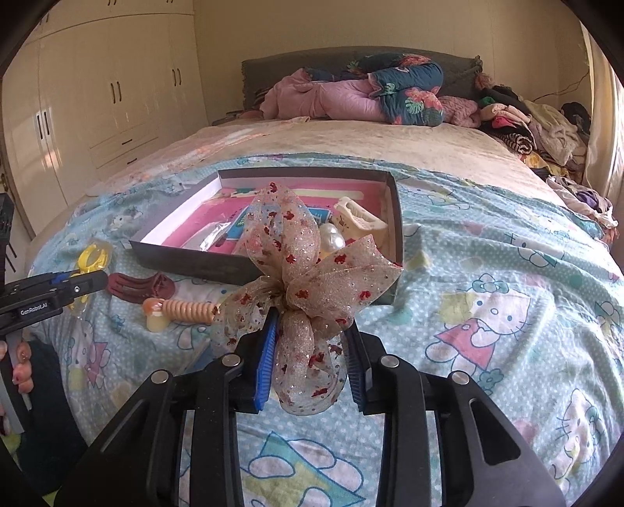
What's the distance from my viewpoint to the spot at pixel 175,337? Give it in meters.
0.173
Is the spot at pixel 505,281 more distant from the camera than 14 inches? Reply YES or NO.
NO
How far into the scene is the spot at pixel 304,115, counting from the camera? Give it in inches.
46.7
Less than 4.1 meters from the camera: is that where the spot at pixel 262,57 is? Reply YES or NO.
YES
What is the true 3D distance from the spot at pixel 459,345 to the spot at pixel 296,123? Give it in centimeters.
123.6
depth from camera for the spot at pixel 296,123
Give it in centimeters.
110.5
